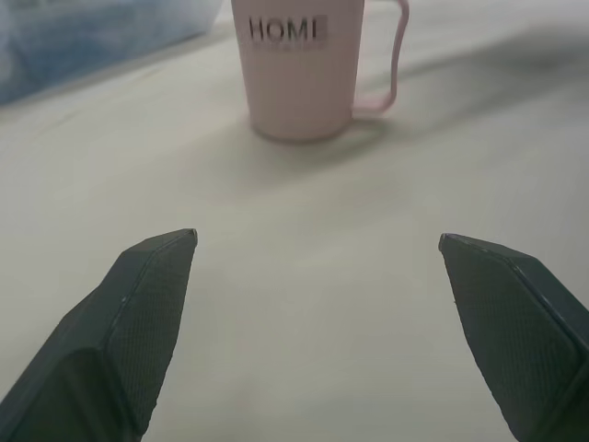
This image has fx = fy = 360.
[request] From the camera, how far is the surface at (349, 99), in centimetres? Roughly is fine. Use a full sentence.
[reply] The estimated depth of the surface at (349, 99) from the camera is 23 cm.
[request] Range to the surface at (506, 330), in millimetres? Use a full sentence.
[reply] Measured from the camera, the surface at (506, 330) is 72 mm away.
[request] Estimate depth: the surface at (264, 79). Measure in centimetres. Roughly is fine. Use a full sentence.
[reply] The surface at (264, 79) is at a depth of 21 cm.
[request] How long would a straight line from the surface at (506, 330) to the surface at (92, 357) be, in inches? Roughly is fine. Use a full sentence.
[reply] The segment joining the surface at (506, 330) and the surface at (92, 357) has a length of 3 in.
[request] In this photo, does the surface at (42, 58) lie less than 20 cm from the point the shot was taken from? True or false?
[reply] False.
